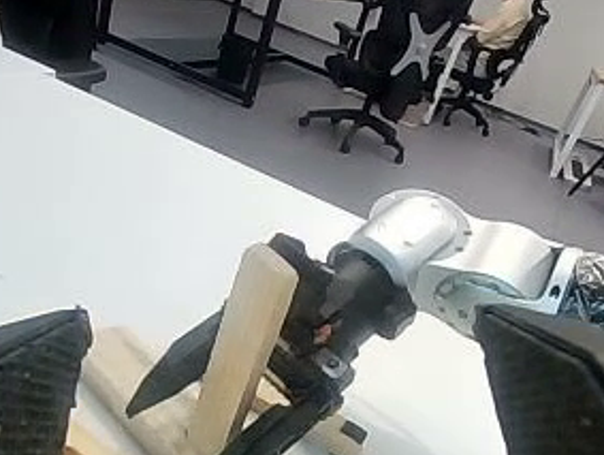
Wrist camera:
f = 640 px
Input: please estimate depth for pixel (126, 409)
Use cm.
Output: approx. 31.3 centimetres
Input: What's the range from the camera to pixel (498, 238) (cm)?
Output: approx. 35.7 centimetres
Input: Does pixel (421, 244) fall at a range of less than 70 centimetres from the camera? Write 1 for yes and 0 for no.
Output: 1
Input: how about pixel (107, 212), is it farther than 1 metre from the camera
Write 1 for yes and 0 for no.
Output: 0
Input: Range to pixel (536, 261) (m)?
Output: approx. 0.354 metres
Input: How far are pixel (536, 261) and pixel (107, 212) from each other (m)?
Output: approx. 0.346 metres
